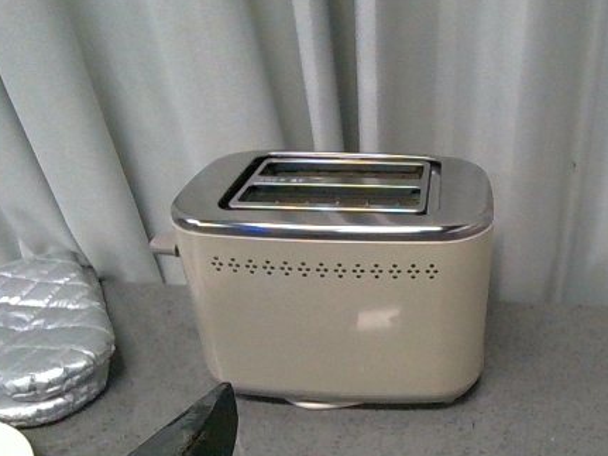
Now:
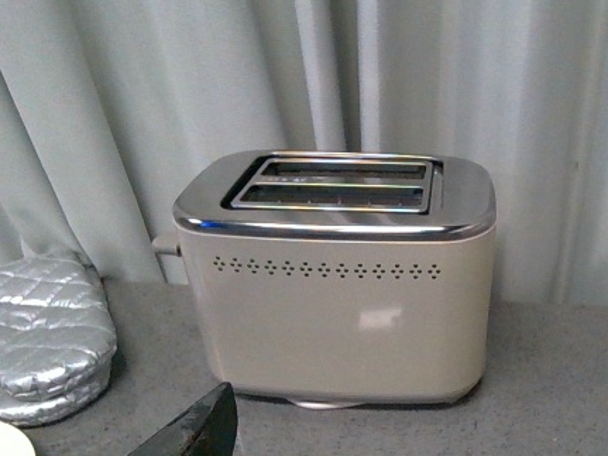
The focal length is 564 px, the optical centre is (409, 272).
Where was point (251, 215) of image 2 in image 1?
[249, 215]
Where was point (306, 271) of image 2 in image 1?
[304, 271]
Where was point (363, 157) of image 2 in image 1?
[361, 157]
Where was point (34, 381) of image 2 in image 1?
[32, 382]
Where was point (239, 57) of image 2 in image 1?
[236, 57]
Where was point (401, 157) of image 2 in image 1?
[398, 157]
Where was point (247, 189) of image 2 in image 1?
[245, 190]
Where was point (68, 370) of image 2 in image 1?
[66, 371]
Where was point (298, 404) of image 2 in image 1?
[296, 404]
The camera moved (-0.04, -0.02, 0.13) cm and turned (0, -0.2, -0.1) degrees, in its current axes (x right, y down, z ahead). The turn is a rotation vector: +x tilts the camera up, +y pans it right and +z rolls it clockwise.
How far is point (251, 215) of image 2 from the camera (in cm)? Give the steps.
In image 1: (249, 215)
Lens distortion: small
Corrected for the turn = (249, 215) rotated by (0, 0.2, 0.1) degrees = (251, 215)
Shift in x = 251 - 251 = 0 px, too small to triangulate
Depth by eye ≈ 40.8 cm
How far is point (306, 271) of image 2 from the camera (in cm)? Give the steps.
In image 1: (304, 271)
Lens distortion: small
Corrected for the turn = (304, 271) rotated by (0, 0.2, 0.1) degrees = (306, 271)
Shift in x = 306 - 306 = 0 px, too small to triangulate
Depth by eye ≈ 41.3 cm
